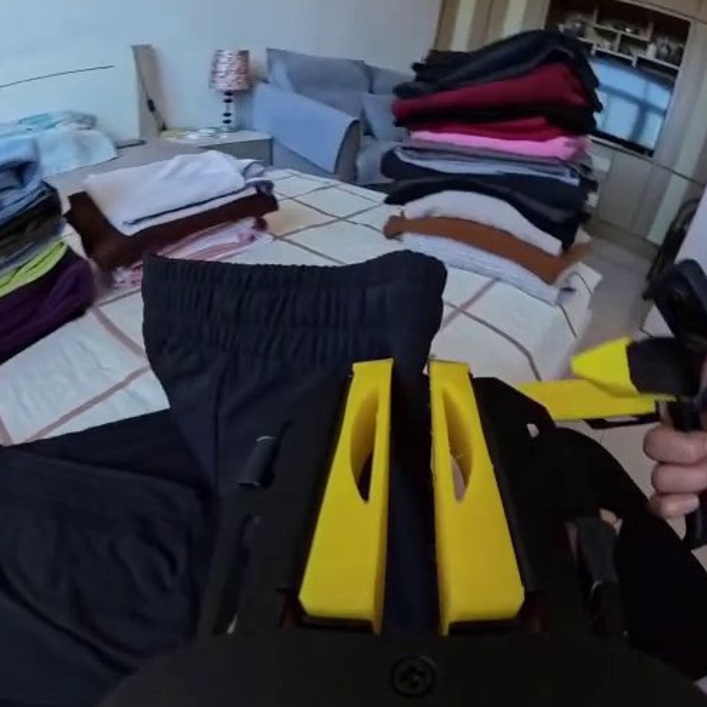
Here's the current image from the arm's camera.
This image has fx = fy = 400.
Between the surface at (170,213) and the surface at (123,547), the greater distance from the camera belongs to the surface at (170,213).
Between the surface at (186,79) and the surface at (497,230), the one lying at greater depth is the surface at (186,79).
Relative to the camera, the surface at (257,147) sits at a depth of 248.5 cm.
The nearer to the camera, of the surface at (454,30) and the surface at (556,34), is the surface at (556,34).
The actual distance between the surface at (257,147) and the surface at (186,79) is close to 71.4 cm.
